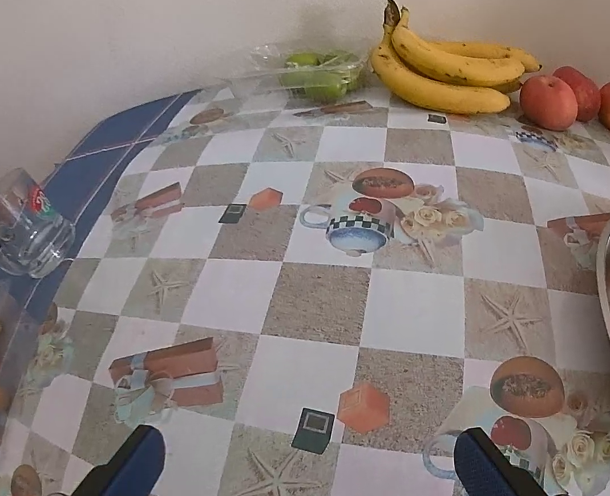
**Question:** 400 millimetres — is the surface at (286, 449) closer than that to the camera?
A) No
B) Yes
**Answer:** B) Yes

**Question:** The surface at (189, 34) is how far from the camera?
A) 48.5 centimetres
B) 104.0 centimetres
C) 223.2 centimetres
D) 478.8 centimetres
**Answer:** A) 48.5 centimetres

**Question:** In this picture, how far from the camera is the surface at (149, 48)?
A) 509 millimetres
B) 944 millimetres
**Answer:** A) 509 millimetres

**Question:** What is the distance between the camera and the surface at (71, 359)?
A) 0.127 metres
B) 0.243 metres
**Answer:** B) 0.243 metres

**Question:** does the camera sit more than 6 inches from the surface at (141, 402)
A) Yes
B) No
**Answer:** A) Yes

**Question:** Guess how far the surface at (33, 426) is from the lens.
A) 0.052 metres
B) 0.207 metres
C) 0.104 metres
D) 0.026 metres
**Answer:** B) 0.207 metres

